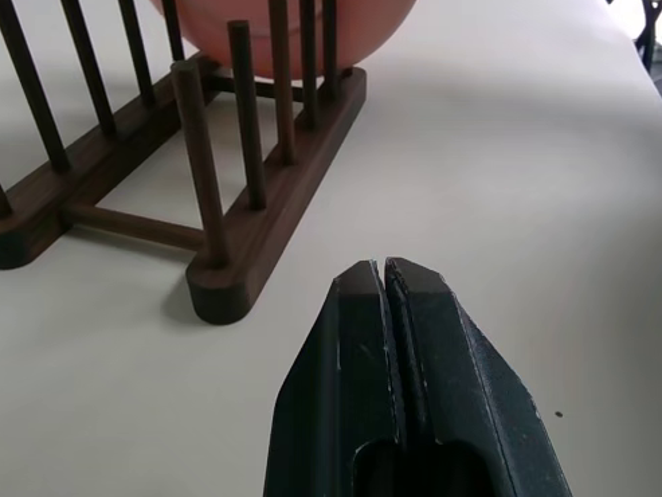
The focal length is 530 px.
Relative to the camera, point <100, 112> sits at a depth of 28.5 cm.
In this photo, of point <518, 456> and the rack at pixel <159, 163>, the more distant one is the rack at pixel <159, 163>.
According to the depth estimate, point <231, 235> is 22.8 cm from the camera.
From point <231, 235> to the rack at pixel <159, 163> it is 10.5 cm.
